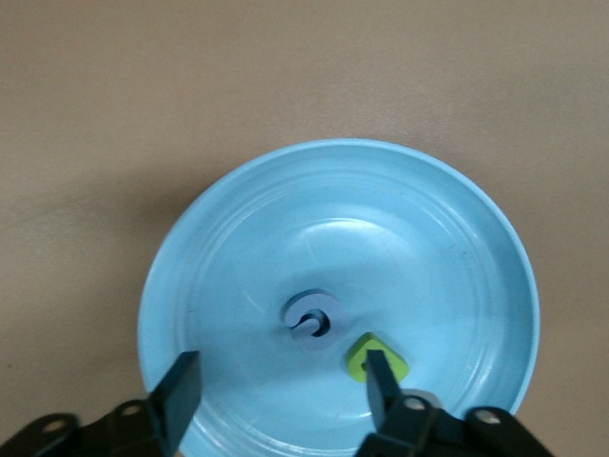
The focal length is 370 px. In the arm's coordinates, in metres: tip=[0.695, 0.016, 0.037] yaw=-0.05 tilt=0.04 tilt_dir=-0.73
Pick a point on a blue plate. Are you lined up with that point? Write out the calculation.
Blue plate: at (371, 223)
Spot straight below the gripper: (284, 334)
Offset right in the image ≈ 0.045 m
Offset up in the image ≈ 0.058 m
Image right, in the arm's axes = (cos(yaw), sin(yaw)) = (cos(-0.05), sin(-0.05)) = (0.999, -0.050)
Image up, in the arm's axes = (-sin(yaw), cos(yaw)) = (0.050, 0.999)
Move = offset right × image right + offset up × image up = 0.045 × (0.999, -0.050) + 0.058 × (0.050, 0.999) = (0.048, 0.056) m
Goal = tip + move = (0.695, 0.016) + (0.048, 0.056) = (0.743, 0.072) m
Distance to move = √(0.048² + 0.056²) = 0.074 m
Lined up (within 0.02 m)? 0.074 ≥ 0.02, so no
